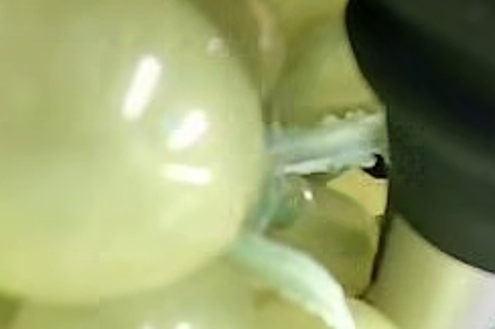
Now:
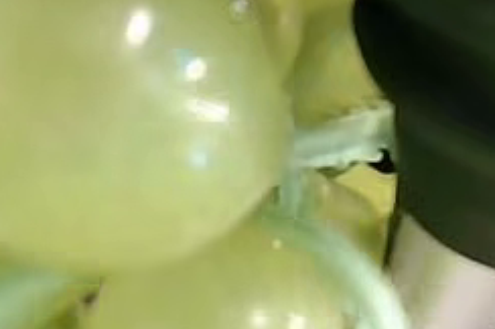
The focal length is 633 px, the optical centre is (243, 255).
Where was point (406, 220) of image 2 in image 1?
on the gripper
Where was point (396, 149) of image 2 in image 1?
on the gripper
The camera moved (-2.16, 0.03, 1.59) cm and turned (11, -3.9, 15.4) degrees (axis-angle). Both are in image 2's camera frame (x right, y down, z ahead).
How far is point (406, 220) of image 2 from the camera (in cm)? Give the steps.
Match in image 1: it moves with the camera, so can't triangulate
Estimated depth ≈ 7.8 cm
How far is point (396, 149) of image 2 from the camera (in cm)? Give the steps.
Match in image 1: it moves with the camera, so can't triangulate
Estimated depth ≈ 7.4 cm
